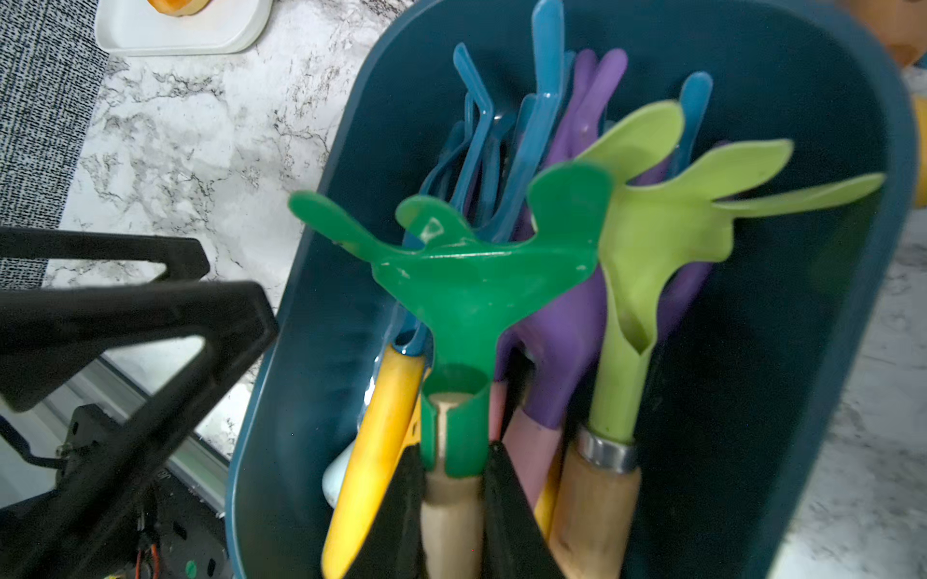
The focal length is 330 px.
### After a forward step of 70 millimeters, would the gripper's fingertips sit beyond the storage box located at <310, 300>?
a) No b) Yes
b) Yes

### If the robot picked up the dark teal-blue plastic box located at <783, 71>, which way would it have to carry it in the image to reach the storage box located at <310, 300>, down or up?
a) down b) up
a) down

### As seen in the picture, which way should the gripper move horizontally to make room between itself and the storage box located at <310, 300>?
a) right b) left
a) right

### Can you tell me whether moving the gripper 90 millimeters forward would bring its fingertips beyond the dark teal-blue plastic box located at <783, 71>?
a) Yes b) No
a) Yes

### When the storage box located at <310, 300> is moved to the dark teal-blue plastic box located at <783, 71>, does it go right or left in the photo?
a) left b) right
b) right

